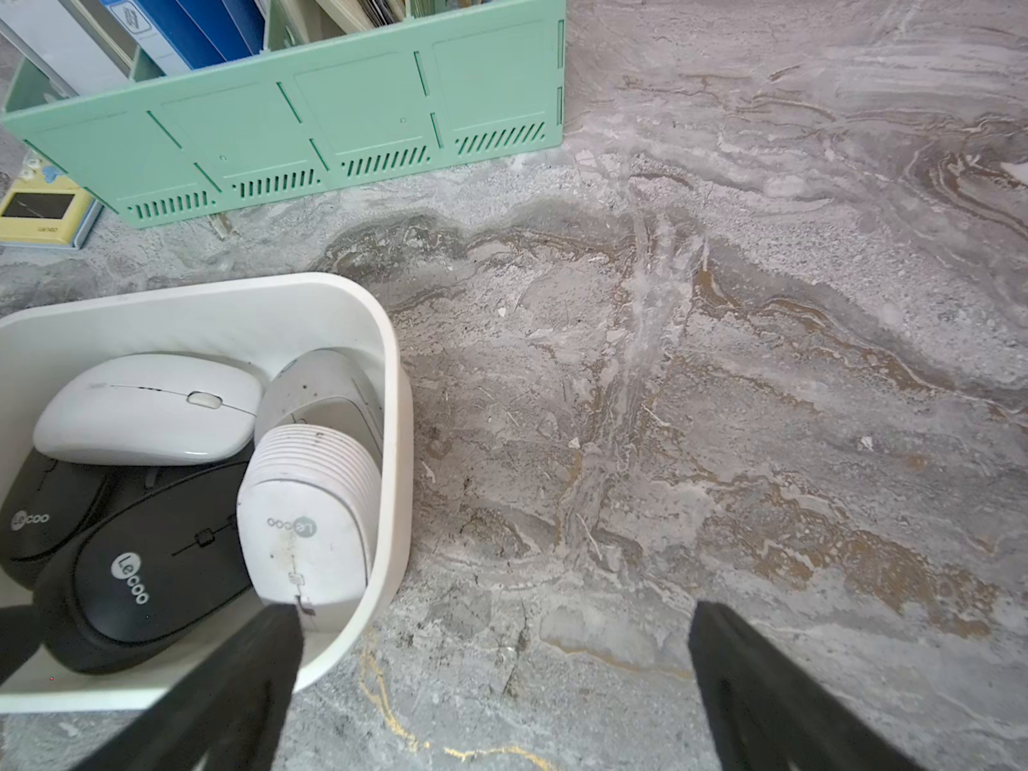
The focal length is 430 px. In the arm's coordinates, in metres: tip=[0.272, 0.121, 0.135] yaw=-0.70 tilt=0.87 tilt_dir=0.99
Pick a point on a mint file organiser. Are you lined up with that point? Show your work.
Mint file organiser: pixel (322, 115)
Spot straight below the gripper: (538, 597)
Offset right in the image ≈ -0.121 m
Offset up in the image ≈ 0.250 m
Image right, in the arm's axes = (cos(yaw), sin(yaw)) = (cos(-0.70), sin(-0.70)) = (0.765, -0.644)
Image up, in the arm's axes = (-sin(yaw), cos(yaw)) = (0.644, 0.765)
Move = offset right * image right + offset up * image up = -0.121 * (0.765, -0.644) + 0.250 * (0.644, 0.765) = (0.068, 0.269) m
Goal = tip + move = (0.272, 0.121) + (0.068, 0.269) = (0.340, 0.390) m
Distance to move = sqrt(0.068^2 + 0.269^2) = 0.277 m
Lined up (within 0.02 m)? 0.277 >= 0.02, so no
